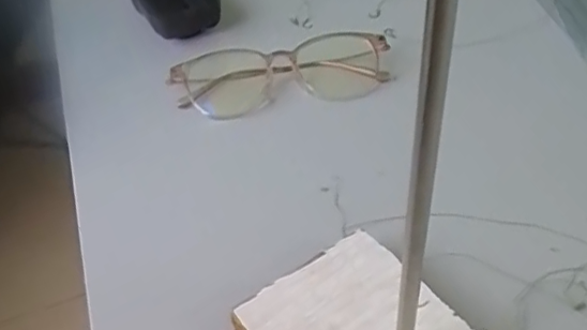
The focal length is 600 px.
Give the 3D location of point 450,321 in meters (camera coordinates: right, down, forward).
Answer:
(0.058, 0.058, 0.222)

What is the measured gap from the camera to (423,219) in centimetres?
15.9

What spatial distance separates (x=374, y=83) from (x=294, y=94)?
49 mm

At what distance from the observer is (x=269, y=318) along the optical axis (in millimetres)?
227

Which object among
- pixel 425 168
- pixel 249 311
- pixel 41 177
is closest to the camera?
pixel 425 168

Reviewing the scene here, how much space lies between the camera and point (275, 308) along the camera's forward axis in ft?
0.757

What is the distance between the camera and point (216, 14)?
0.411 m

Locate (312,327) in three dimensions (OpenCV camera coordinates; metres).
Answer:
(0.007, 0.061, 0.223)

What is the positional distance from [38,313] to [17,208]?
0.657ft

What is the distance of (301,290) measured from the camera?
237mm

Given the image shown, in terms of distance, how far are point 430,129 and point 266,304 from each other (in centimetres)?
12.3

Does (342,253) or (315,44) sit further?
(315,44)

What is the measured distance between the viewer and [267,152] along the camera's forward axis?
0.384m

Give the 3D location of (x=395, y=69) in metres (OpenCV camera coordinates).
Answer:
(0.063, -0.059, 0.368)

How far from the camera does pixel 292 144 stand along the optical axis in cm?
38.5

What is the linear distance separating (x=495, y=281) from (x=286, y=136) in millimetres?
170

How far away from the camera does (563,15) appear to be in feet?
1.307

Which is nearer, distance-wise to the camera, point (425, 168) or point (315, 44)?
point (425, 168)

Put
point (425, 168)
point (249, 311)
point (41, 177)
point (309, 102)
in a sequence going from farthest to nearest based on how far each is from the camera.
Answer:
point (41, 177)
point (309, 102)
point (249, 311)
point (425, 168)

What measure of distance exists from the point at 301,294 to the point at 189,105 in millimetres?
161

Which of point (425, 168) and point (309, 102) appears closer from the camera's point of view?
point (425, 168)

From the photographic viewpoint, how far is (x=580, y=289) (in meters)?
0.248

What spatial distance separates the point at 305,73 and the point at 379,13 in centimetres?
9.6
